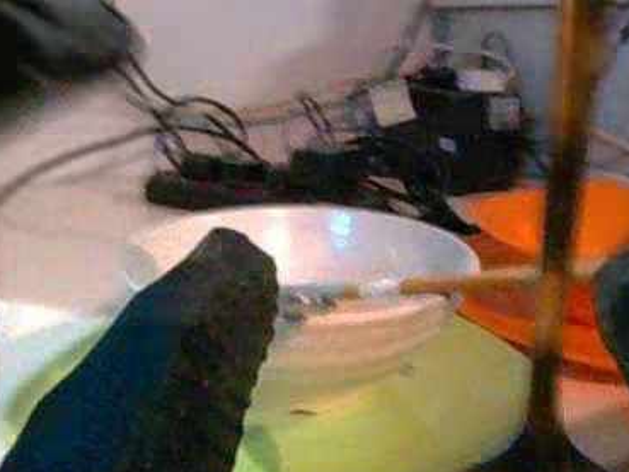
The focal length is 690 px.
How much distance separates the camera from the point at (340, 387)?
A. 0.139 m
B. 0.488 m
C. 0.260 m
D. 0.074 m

C.

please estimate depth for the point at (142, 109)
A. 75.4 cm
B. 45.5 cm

A.

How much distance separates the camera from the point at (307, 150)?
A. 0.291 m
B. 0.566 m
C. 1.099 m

B.

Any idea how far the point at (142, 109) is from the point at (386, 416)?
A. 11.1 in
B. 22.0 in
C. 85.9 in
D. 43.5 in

B.

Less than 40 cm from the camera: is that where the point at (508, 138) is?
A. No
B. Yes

A.

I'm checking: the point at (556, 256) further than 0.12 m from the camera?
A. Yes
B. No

B.

